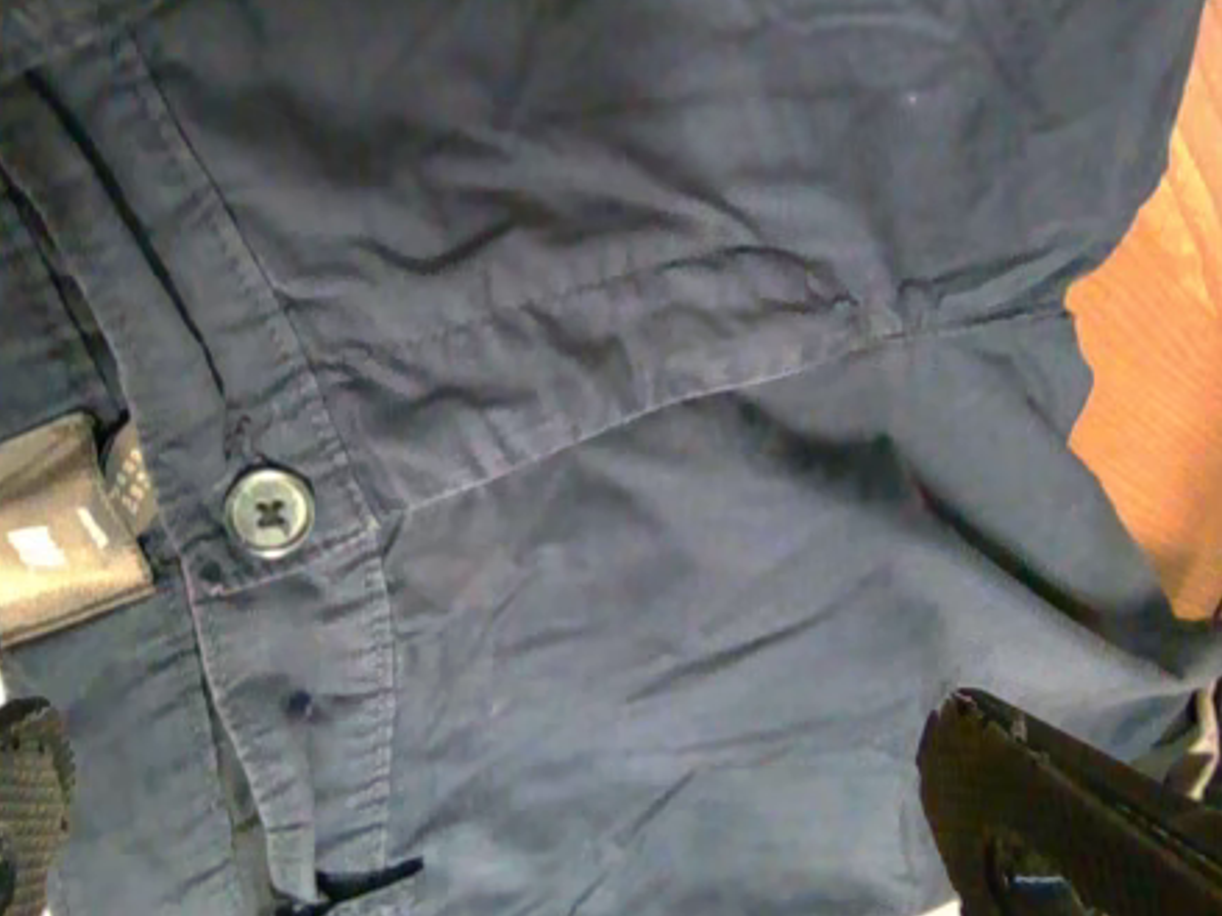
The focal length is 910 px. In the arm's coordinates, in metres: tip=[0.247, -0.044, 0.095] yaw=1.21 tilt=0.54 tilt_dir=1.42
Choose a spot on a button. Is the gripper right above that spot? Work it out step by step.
Button: pixel (265, 499)
Going straight down, the gripper lands at: (223, 430)
Offset right in the picture ≈ 0.006 m
Offset up in the picture ≈ -0.015 m
Picture right, in the arm's axes = (cos(yaw), sin(yaw)) = (cos(1.21), sin(1.21)) = (0.353, 0.936)
Picture up, in the arm's axes = (-sin(yaw), cos(yaw)) = (-0.936, 0.353)
Move = offset right * picture right + offset up * picture up = 0.006 * (0.353, 0.936) + (-0.015) * (-0.936, 0.353) = (0.016, 0.000) m
New position = tip + move = (0.247, -0.044) + (0.016, 0.000) = (0.263, -0.044) m
Distance to move = sqrt(0.016^2 + 0.000^2) = 0.016 m
Lined up (within 0.02 m)? 0.016 < 0.02, so yes
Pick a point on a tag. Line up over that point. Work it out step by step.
Tag: pixel (32, 535)
Going straight down, the gripper lands at: (223, 430)
Offset right in the picture ≈ -0.037 m
Offset up in the picture ≈ -0.014 m
Picture right, in the arm's axes = (cos(yaw), sin(yaw)) = (cos(1.21), sin(1.21)) = (0.353, 0.936)
Picture up, in the arm's axes = (-sin(yaw), cos(yaw)) = (-0.936, 0.353)
Move = offset right * picture right + offset up * picture up = -0.037 * (0.353, 0.936) + (-0.014) * (-0.936, 0.353) = (0.000, -0.040) m
New position = tip + move = (0.247, -0.044) + (0.000, -0.040) = (0.247, -0.084) m
Distance to move = sqrt(0.000^2 + (-0.040)^2) = 0.040 m
Lined up to begin with (within 0.02 m)? 0.040 >= 0.02, so no
